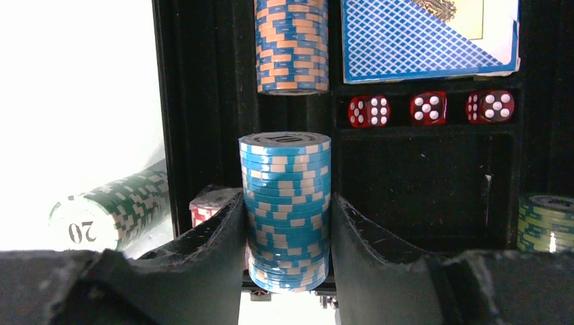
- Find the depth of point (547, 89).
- That's 157 millimeters.
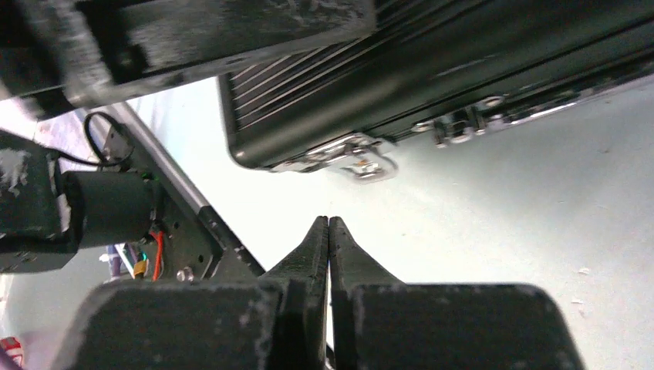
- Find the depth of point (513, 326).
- That's 32 millimeters.
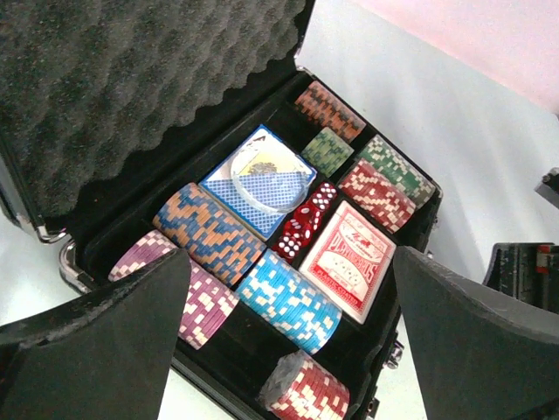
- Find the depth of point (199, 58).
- That's 254 millimeters.
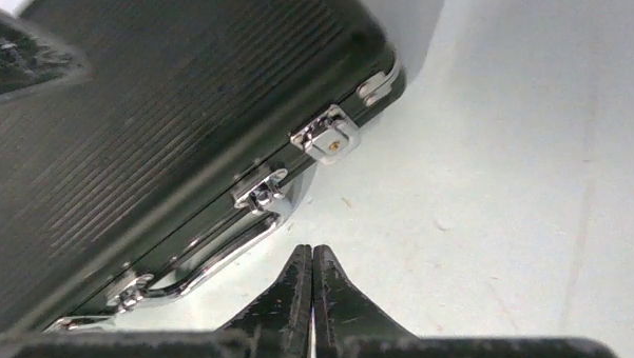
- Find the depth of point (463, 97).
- That's 247 millimeters.
